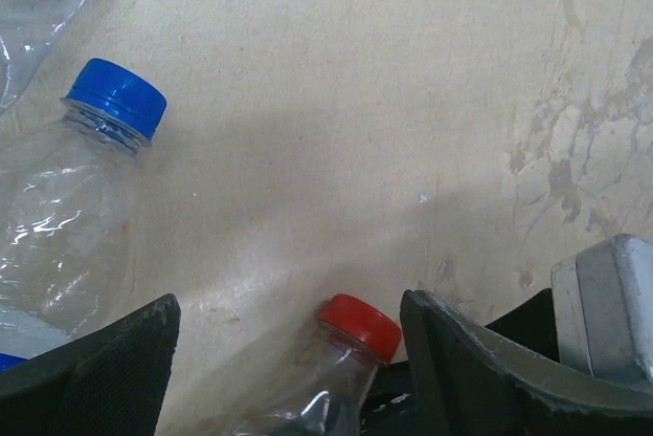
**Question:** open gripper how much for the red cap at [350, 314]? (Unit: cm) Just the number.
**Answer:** 1.8

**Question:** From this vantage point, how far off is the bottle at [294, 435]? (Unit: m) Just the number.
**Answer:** 0.195

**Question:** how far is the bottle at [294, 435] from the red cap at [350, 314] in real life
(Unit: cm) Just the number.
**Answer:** 5.8

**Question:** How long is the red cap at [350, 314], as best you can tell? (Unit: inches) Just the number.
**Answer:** 1.5

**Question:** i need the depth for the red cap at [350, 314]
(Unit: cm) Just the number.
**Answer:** 21.2

